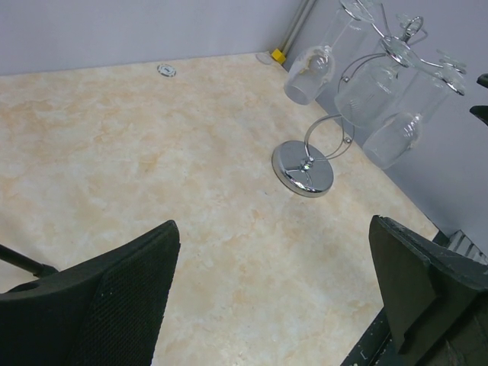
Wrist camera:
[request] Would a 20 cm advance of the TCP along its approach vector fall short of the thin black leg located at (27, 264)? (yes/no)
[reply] No.
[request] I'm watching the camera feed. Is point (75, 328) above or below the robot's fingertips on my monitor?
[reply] Below.
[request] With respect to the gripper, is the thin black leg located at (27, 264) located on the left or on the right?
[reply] Left.
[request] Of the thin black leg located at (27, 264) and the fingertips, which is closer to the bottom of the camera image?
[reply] The thin black leg located at (27, 264).
